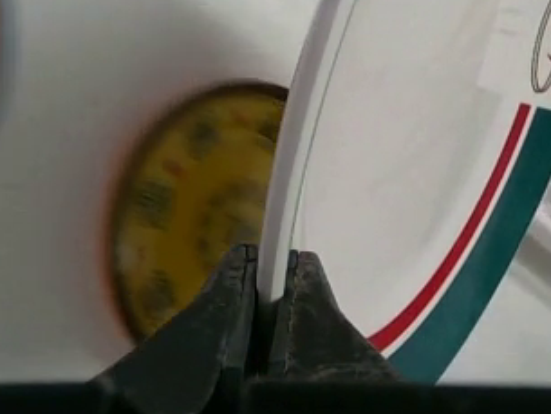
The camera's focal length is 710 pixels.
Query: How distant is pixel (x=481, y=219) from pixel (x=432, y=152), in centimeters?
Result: approximately 4.7 cm
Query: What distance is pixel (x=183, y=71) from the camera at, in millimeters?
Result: approximately 344 mm
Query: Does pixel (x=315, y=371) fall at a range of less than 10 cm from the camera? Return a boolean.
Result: true
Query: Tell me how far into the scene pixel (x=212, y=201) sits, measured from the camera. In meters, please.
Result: approximately 0.338 m
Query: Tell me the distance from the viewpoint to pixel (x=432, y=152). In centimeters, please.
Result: approximately 21.5 cm
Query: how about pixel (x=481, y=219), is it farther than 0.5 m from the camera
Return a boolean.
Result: false
